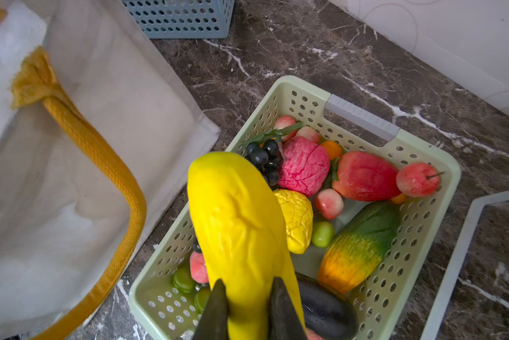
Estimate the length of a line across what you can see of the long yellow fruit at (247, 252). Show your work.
Actual size ≈ 3.5 cm
Endpoints: (206, 264), (286, 241)
Size in the image = √((286 − 206)² + (264 − 241)²) = 83 px
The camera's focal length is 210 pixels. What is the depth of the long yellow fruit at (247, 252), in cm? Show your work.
Distance = focal length × actual size / size in the image = 210 × 3.5 / 83 = 8.9 cm
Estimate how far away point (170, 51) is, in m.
0.400
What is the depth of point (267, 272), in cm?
8.0
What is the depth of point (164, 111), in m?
0.242
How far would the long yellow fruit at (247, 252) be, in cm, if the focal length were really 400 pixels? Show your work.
Distance = focal length × actual size / size in the image = 400 × 3.5 / 83 = 16.9 cm
